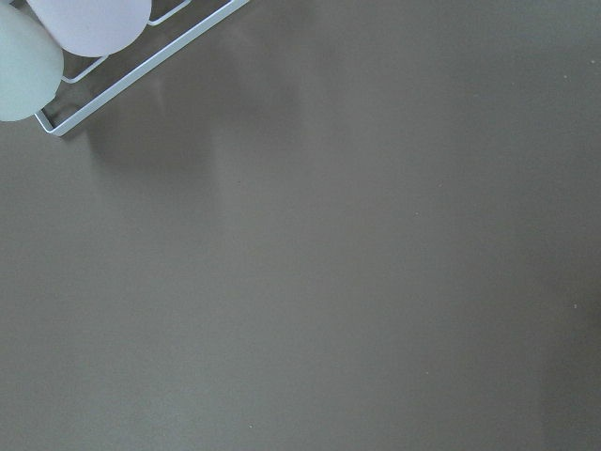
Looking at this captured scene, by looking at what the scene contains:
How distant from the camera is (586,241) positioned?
36.2cm

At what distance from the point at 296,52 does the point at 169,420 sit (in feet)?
1.121

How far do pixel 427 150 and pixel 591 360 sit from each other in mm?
222

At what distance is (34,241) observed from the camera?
394 millimetres

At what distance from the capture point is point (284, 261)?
0.379 metres

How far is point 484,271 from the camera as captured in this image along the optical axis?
1.206 feet

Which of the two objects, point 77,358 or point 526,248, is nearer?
point 526,248

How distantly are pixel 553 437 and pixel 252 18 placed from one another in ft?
1.442

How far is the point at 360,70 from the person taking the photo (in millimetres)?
372

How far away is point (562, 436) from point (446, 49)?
340 millimetres

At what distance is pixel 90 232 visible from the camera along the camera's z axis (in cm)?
39.1

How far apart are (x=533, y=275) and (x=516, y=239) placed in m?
0.034

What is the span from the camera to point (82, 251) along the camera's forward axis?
39.1 centimetres

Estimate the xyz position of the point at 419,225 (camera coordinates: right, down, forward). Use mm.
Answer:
(100, -2, 371)

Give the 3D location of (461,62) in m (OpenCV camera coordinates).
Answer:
(0.135, -0.139, 0.367)

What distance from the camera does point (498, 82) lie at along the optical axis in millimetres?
365

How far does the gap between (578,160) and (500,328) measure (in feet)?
0.506

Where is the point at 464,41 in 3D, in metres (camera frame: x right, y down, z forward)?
(0.137, -0.156, 0.366)

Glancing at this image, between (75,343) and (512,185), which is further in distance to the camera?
(75,343)

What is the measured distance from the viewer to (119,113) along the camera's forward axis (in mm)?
388
